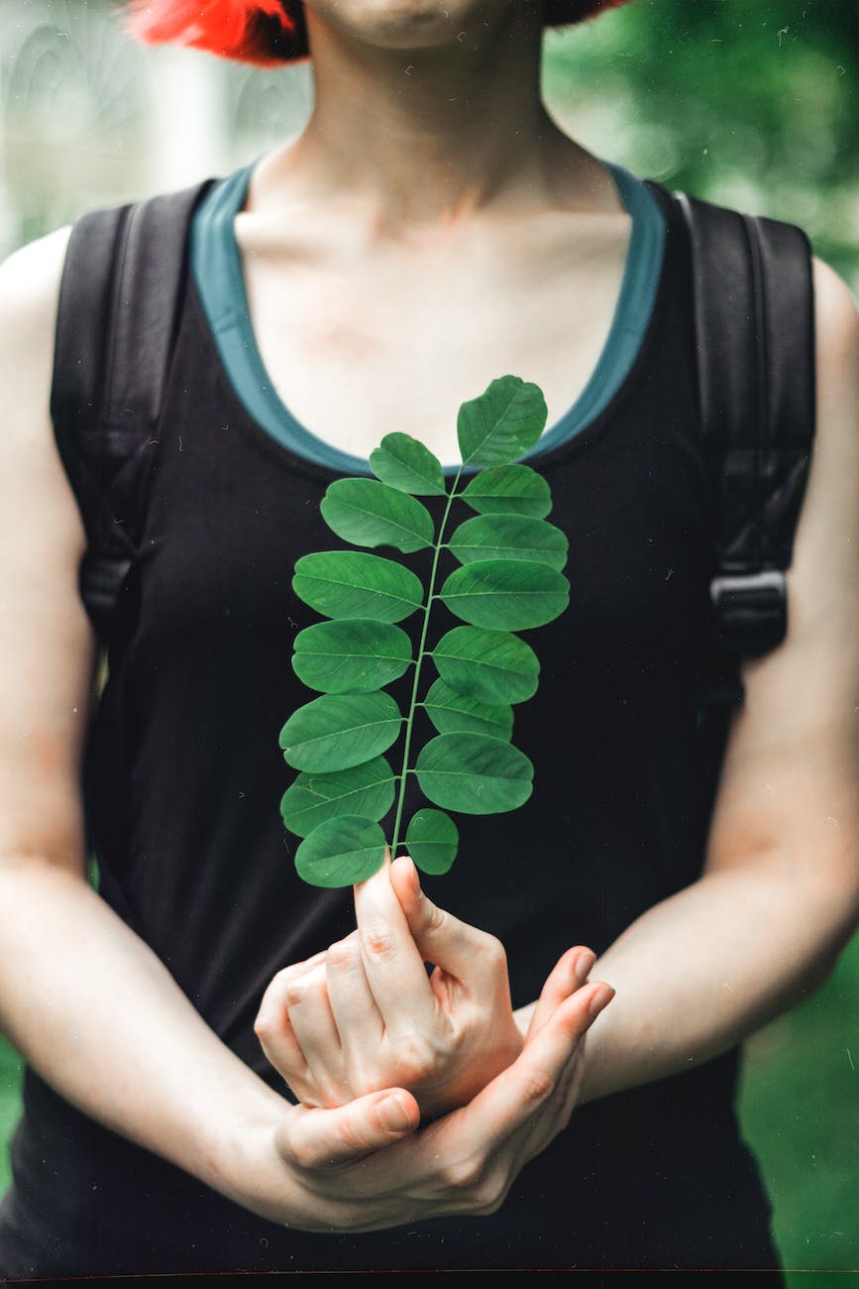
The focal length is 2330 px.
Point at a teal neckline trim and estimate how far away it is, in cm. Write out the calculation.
Pixel: (307, 443)
Endpoints: (206, 320), (651, 312)
Size in the image = sqrt((651 - 206)**2 + (320 - 312)**2) = 445 px
Physical size ~ 18.7 cm
Depth = focal length * physical size / size in the image = 2330 * 18.7 / 445 = 97.9 cm
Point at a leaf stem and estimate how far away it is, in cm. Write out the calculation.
Pixel: (417, 666)
Endpoints: (390, 856), (460, 465)
Size in the image = sqrt((460 - 390)**2 + (856 - 465)**2) = 397 px
Physical size ~ 15.5 cm
Depth = focal length * physical size / size in the image = 2330 * 15.5 / 397 = 91.0 cm
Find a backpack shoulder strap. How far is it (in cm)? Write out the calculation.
Pixel: (752, 410)
Endpoints: (748, 217), (756, 653)
Size in the image = sqrt((756 - 748)**2 + (653 - 217)**2) = 436 px
Physical size ~ 18.3 cm
Depth = focal length * physical size / size in the image = 2330 * 18.3 / 436 = 97.8 cm
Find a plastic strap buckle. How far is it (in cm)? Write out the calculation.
Pixel: (750, 611)
Endpoints: (746, 656), (754, 574)
Size in the image = sqrt((754 - 746)**2 + (656 - 574)**2) = 82 px
Physical size ~ 3.5 cm
Depth = focal length * physical size / size in the image = 2330 * 3.5 / 82 = 99.5 cm
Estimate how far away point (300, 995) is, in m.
0.86
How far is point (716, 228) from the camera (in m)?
1.00
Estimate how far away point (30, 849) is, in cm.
96.7
